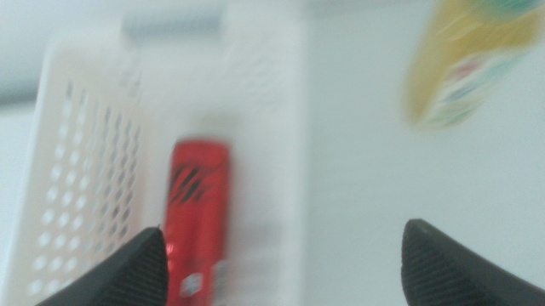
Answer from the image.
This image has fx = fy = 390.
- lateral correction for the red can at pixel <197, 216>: Left
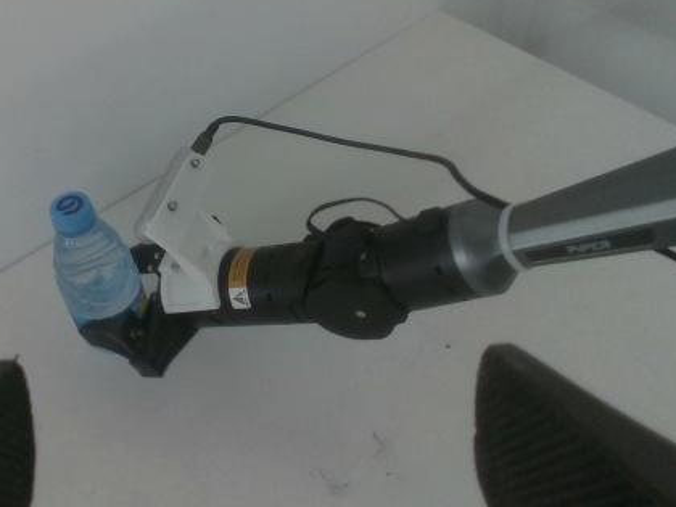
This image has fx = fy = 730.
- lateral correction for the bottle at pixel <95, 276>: Left
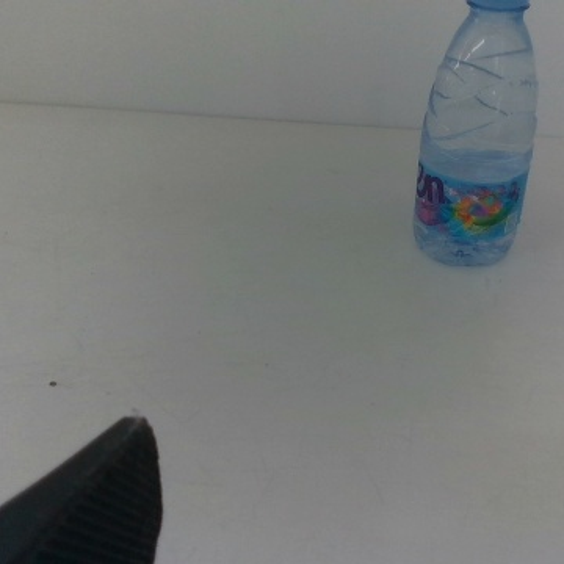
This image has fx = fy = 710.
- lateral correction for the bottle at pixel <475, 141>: Right
